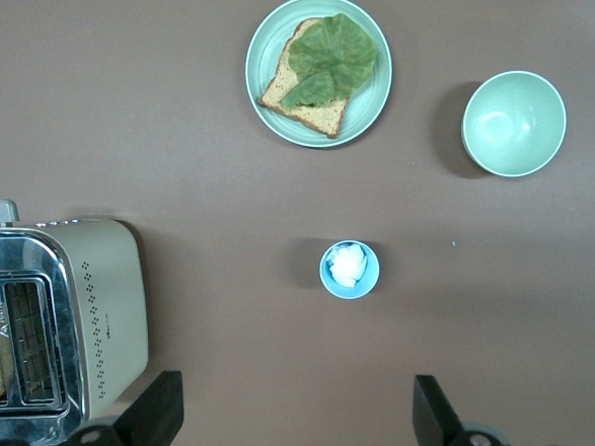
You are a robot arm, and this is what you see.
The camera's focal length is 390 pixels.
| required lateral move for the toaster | left |
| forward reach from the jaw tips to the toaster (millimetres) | 258 |
